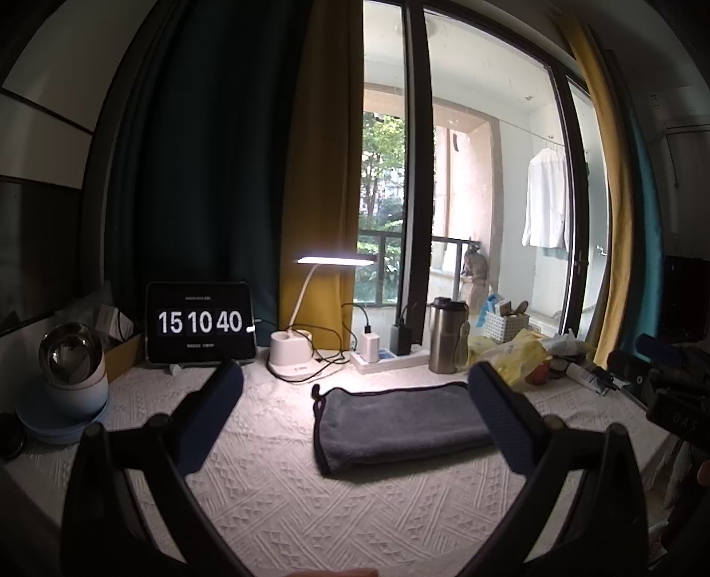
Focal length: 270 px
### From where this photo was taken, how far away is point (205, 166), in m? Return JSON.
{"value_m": 0.510}

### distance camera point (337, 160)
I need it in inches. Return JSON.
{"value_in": 20.7}

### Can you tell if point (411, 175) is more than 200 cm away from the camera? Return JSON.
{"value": false}

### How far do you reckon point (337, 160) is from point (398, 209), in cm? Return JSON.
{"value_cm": 40.6}

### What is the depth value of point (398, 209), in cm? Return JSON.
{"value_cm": 88.7}

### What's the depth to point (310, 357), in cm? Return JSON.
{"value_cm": 58.3}

